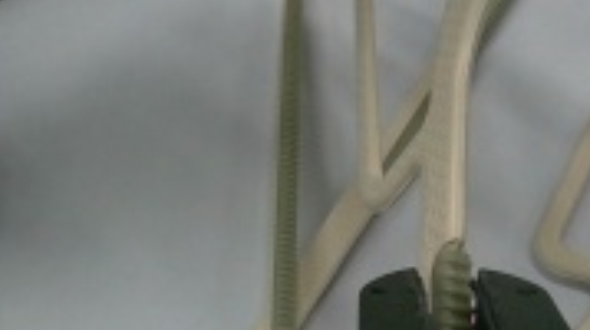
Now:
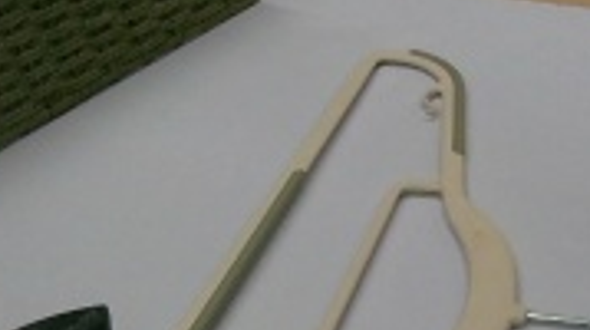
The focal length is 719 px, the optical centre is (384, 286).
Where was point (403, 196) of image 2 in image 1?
out of view
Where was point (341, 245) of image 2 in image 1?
out of view
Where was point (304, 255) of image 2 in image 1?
[566, 12]
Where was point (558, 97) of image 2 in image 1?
out of view
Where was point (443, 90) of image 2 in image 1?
out of view
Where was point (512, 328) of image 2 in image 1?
out of view
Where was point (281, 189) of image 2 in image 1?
out of view
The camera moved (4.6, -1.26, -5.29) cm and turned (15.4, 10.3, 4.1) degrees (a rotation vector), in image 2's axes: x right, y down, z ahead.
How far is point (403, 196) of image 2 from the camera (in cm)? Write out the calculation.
Same point in image 1: out of view, so can't triangulate
Depth ≈ 33.4 cm
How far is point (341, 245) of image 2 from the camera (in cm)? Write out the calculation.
Same point in image 1: out of view, so can't triangulate
Depth ≈ 31.5 cm
